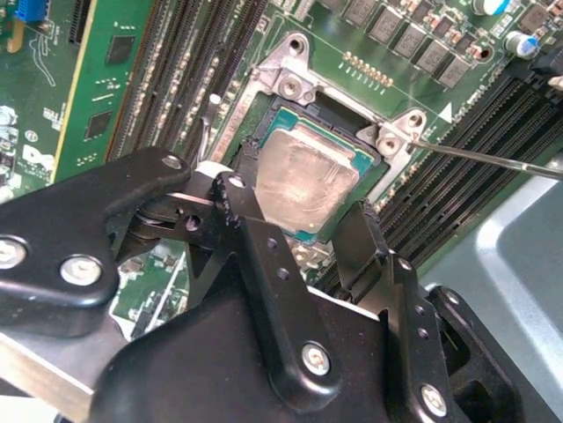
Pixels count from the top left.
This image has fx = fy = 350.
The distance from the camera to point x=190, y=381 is 5.3 cm.
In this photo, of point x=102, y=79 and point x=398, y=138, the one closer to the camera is point x=102, y=79.
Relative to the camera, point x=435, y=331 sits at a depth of 8.7 cm.
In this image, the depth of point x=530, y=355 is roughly 12.6 cm.
